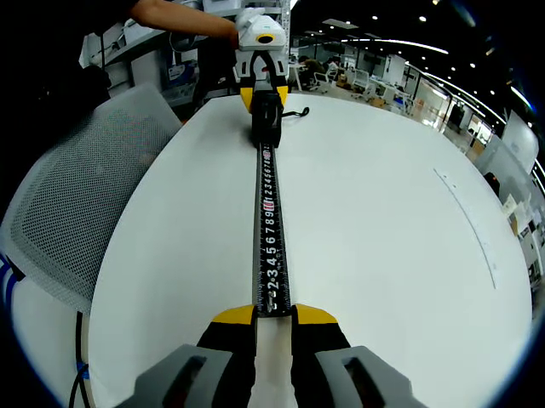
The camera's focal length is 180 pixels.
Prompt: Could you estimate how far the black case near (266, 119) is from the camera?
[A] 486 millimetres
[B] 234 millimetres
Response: [B] 234 millimetres

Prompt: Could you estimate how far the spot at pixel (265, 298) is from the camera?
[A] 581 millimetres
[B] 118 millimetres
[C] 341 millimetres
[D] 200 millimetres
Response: [B] 118 millimetres

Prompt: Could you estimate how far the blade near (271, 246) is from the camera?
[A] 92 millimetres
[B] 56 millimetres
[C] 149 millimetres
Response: [C] 149 millimetres

